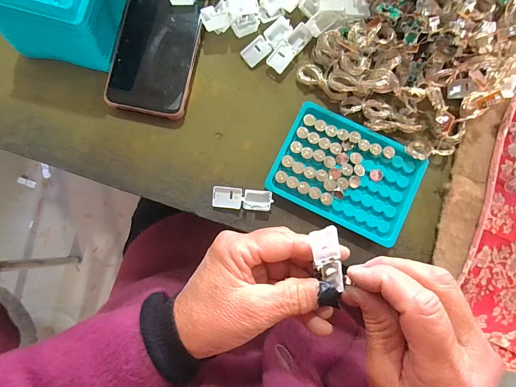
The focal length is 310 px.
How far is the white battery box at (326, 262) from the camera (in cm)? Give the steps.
Opposite edges: (327, 226), (339, 292)
Physical span ≈ 4.9 cm
Span in pixels = √((339 − 327)² + (292 − 226)²) = 67 px
Distance = focal length × physical span ÷ span in pixels = 310 × 4.9 ÷ 67 = 22.7 cm
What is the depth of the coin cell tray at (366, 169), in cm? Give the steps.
Opposite edges: (283, 142), (411, 205)
Physical span ≈ 13.5 cm
Span in pixels = √((411 − 283)² + (205 − 142)²) = 143 px
Distance = focal length × physical span ÷ span in pixels = 310 × 13.5 ÷ 143 = 29.3 cm
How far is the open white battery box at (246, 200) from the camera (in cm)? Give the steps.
Opposite edges: (212, 196), (273, 202)
Physical span ≈ 5.8 cm
Span in pixels = √((273 − 212)² + (202 − 196)²) = 61 px
Distance = focal length × physical span ÷ span in pixels = 310 × 5.8 ÷ 61 = 29.5 cm
